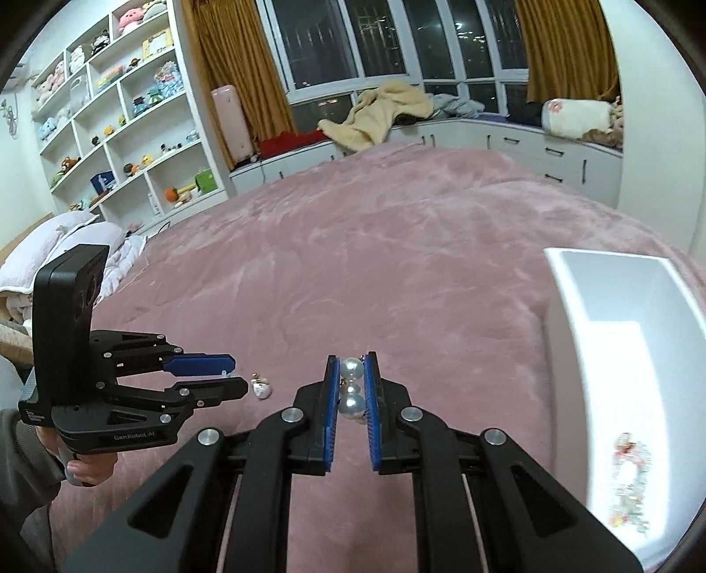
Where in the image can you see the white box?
[568, 335]

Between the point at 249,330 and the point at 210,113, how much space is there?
5.247 feet

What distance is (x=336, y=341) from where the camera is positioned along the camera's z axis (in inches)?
12.63

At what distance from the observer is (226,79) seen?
4.424 feet

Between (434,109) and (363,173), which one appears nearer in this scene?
(363,173)

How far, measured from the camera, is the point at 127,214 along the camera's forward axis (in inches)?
43.83

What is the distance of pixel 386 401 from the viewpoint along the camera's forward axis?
84mm

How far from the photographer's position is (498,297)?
30.7 cm

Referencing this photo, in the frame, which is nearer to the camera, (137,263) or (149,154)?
(137,263)

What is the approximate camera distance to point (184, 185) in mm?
1170

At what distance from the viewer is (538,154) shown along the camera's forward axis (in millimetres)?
1197

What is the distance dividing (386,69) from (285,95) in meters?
0.99

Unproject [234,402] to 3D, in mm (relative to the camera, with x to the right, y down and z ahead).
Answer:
(-144, 133, 285)

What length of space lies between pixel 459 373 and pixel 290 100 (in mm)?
2313

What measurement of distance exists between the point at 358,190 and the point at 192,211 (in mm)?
1073

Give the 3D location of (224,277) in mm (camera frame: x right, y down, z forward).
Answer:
(-250, -29, 484)

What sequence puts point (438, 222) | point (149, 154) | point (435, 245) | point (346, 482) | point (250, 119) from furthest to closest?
point (250, 119)
point (149, 154)
point (438, 222)
point (435, 245)
point (346, 482)

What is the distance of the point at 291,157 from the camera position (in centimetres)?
152.8
